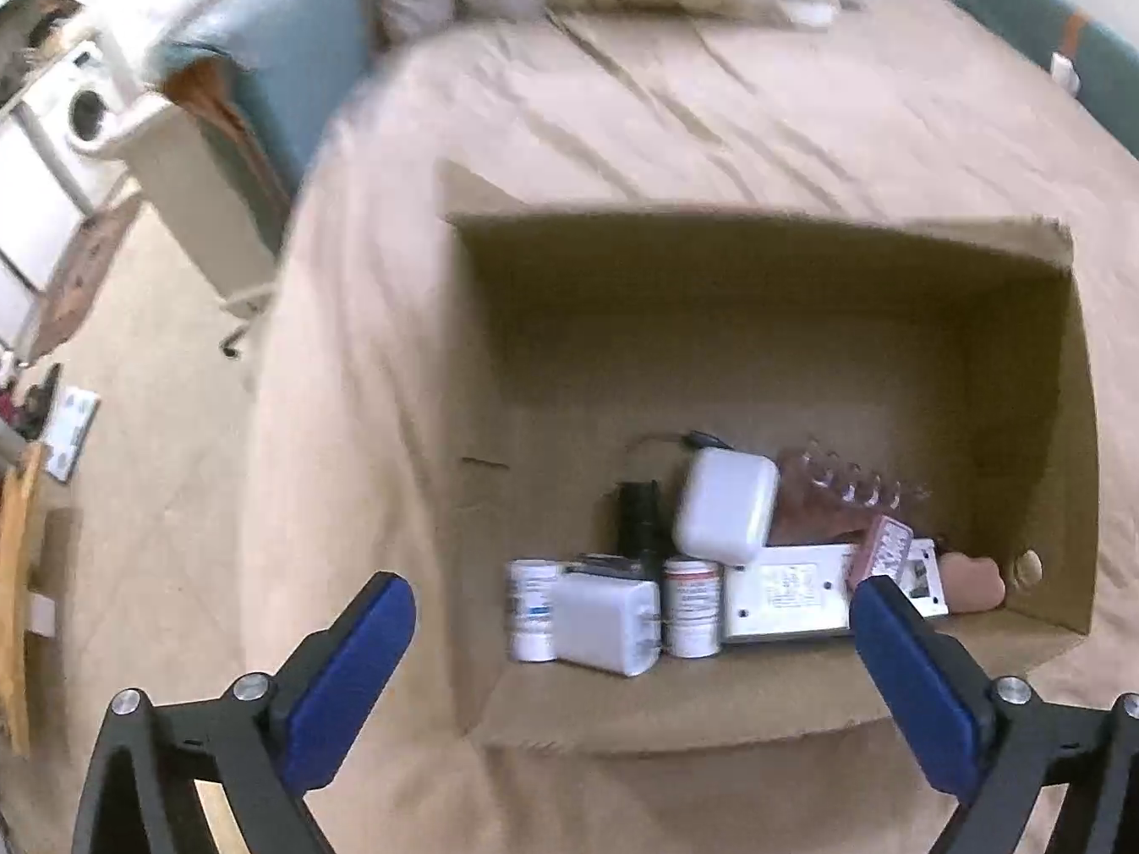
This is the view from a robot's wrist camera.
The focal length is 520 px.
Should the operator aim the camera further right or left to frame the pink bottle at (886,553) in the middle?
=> right
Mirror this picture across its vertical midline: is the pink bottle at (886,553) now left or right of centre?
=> left
